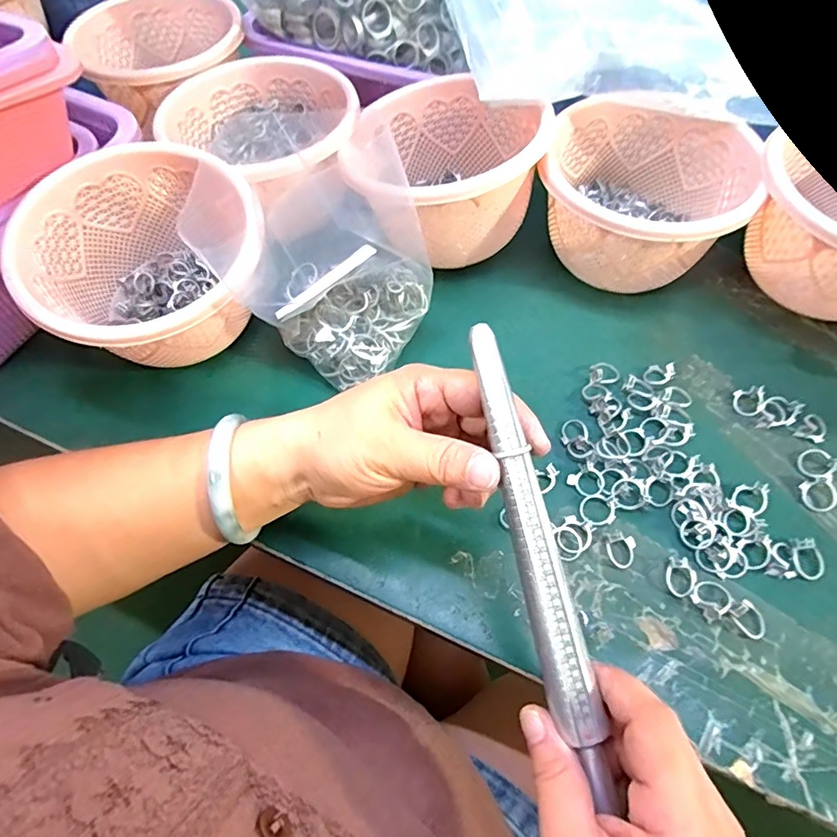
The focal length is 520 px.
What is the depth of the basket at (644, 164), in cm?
38.2
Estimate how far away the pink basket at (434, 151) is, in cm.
38.6
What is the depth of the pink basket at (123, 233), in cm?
35.3
